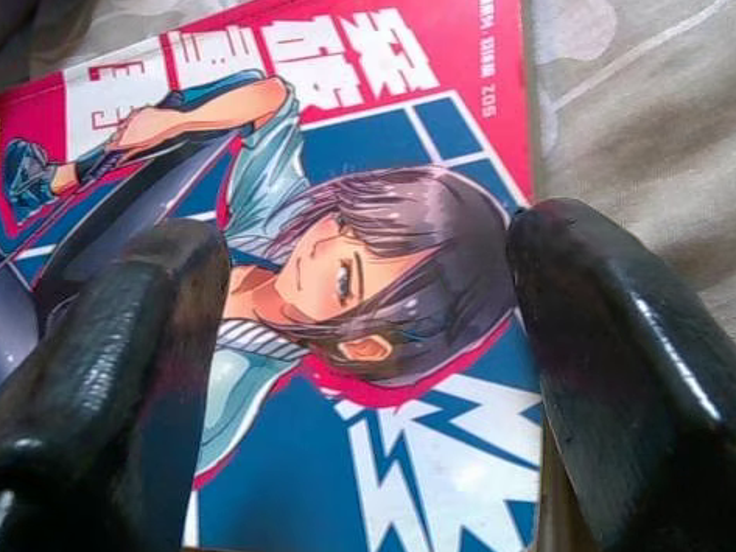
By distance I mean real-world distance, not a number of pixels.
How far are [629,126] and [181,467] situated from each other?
10.8 cm

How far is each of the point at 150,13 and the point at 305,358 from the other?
0.165 m

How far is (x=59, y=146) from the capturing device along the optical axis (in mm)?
207

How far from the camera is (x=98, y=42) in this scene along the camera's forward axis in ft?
0.770

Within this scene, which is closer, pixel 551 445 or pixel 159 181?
pixel 551 445

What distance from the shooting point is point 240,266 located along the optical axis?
0.503 ft

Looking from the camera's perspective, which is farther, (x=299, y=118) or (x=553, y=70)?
(x=299, y=118)

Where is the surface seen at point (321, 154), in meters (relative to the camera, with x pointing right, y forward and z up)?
(-0.012, 0.159, 0.031)

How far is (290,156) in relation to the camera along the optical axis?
163 millimetres

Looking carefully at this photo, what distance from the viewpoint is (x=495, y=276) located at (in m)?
0.124

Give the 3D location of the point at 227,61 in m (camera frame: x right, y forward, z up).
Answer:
(-0.044, 0.192, 0.067)

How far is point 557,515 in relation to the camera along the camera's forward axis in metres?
0.103

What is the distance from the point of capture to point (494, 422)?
110mm

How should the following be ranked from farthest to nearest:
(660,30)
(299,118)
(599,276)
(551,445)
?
(299,118) > (660,30) > (551,445) > (599,276)

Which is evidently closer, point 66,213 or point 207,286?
point 207,286

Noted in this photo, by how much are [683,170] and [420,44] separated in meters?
0.075

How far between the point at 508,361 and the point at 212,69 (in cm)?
13.6

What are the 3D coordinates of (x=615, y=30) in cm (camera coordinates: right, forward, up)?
(5.6, 14.0, 5.6)

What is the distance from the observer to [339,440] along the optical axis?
121 mm

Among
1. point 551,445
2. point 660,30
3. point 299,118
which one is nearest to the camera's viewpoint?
point 551,445

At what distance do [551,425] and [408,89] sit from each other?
92 mm

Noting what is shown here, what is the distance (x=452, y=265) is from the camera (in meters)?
0.129

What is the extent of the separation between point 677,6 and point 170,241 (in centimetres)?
12.1
